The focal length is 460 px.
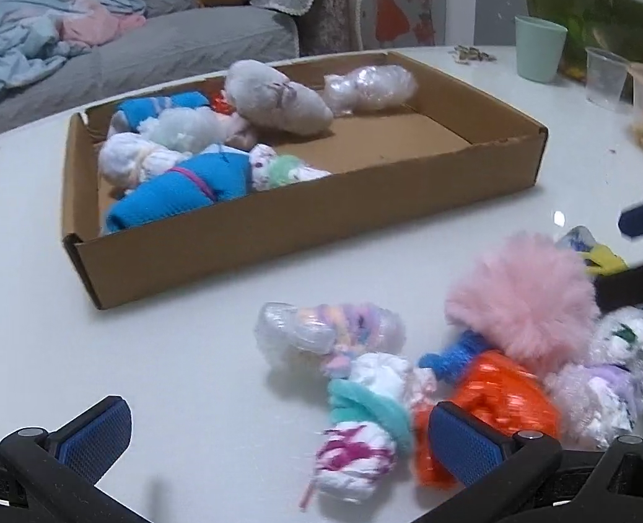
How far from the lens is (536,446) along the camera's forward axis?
0.09 m

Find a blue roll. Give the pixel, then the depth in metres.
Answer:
(179,193), 0.241 metres

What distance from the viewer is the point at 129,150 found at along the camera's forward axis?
30.1 cm

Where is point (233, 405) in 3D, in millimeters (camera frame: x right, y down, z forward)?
(-38, 62, 190)

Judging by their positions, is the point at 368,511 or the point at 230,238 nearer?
the point at 368,511

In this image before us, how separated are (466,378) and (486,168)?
18.4 cm

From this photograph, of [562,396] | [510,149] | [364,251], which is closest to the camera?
[562,396]

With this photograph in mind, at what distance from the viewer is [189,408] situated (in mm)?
189

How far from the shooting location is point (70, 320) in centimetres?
23.0

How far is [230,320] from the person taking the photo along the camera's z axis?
22.9cm

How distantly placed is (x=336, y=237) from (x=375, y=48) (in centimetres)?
152.3

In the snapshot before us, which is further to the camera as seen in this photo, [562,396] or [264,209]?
[264,209]

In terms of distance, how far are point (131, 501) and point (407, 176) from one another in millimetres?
228

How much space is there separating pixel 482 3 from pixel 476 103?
1419 millimetres

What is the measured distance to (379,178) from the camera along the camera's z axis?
26.9cm

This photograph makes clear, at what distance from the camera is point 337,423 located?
5.99 inches

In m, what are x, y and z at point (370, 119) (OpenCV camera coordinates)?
(0.046, -0.130, 0.411)

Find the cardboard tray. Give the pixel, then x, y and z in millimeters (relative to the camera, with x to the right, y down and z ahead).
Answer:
(303, 245), at (-10, -9, 272)

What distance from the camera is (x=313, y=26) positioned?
124.6 cm
